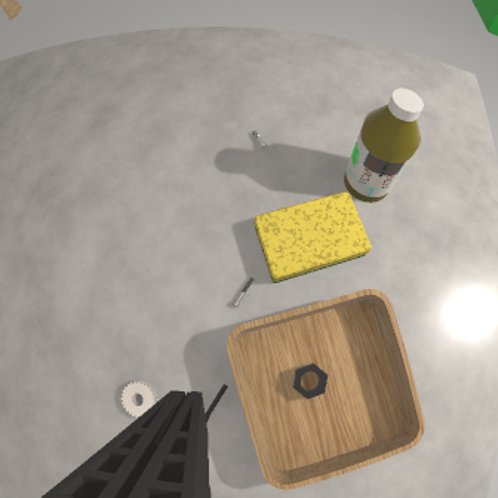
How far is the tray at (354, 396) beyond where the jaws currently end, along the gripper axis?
21.9 cm along the approach axis.
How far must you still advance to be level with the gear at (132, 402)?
Looks like 20.1 cm.
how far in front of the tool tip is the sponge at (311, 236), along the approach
The sponge at (311, 236) is 26.9 cm ahead.
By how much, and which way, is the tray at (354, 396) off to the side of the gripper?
It comes to 10.7 cm to the right.
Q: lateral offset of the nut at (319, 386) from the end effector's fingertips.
I'd say 6.6 cm to the right.
